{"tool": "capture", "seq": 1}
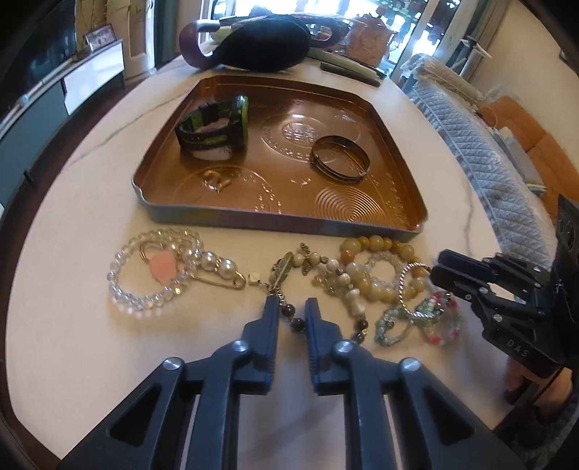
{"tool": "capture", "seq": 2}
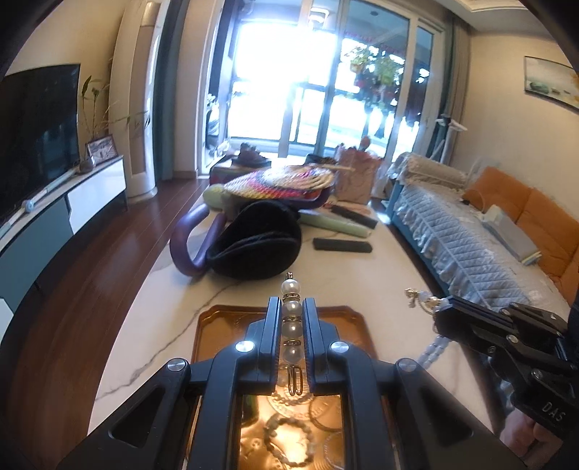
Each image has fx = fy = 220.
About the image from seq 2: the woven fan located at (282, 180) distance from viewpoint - 48.5 cm.
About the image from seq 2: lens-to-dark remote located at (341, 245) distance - 51.2 cm.
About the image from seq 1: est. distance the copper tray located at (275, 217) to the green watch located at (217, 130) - 9.0 cm.
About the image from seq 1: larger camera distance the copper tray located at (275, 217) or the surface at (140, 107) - The surface at (140, 107).
